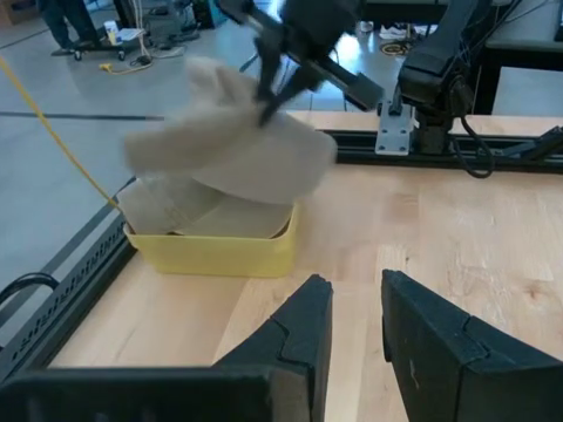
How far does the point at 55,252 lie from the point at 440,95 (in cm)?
197.6

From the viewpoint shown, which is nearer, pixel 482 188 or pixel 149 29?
pixel 482 188

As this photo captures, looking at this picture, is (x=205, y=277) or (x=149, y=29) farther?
(x=149, y=29)

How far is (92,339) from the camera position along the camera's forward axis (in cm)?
40.6

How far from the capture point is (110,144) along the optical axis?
2747 mm

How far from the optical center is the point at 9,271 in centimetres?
188.0

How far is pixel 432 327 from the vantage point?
0.067m

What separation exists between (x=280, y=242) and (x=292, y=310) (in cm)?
31.6

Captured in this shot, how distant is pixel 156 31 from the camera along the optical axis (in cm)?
450.2

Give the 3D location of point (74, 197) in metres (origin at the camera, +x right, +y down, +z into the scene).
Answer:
(-1.187, -0.077, 2.301)

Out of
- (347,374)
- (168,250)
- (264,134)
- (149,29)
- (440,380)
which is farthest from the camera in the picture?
(149,29)

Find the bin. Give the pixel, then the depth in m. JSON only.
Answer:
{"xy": [215, 253], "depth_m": 0.420}

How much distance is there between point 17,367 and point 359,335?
12.76 inches

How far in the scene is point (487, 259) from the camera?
0.407 meters

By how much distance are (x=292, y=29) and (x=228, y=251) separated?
0.747ft

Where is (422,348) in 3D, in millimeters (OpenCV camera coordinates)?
(28, 27, 72)

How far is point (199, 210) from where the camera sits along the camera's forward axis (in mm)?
428

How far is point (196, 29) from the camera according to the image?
15.756 ft
